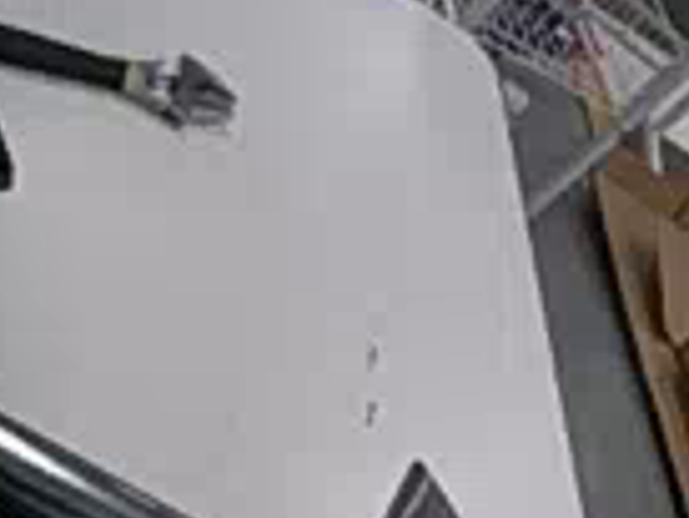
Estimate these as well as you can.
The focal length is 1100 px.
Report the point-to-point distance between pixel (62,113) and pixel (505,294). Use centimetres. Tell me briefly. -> 28.9 centimeters or so.
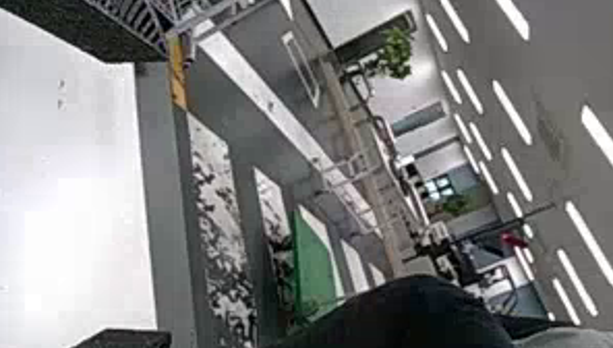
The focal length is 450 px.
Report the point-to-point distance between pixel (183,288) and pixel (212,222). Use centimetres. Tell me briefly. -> 53.1 centimeters or so.
